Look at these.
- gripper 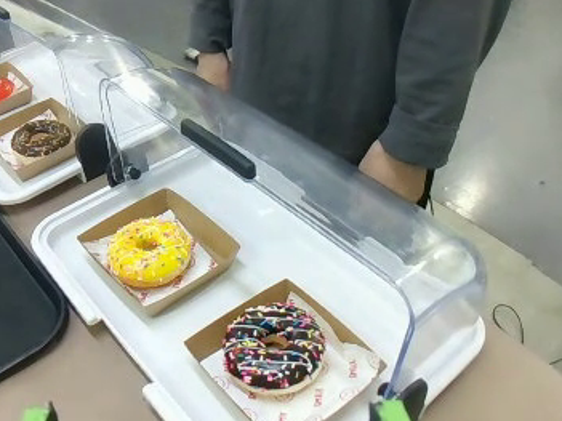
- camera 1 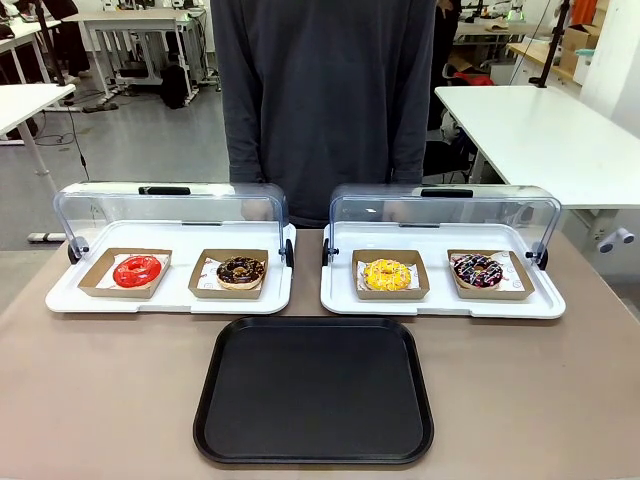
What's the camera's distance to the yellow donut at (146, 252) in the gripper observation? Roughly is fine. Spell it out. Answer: sixty centimetres
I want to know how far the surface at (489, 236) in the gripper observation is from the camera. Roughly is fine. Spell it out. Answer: one hundred eighty-five centimetres
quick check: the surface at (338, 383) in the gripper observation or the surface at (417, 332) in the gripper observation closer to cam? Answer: the surface at (417, 332) in the gripper observation
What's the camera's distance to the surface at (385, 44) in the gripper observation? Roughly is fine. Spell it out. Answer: sixty-five centimetres
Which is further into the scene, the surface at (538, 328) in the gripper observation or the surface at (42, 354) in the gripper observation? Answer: the surface at (538, 328) in the gripper observation
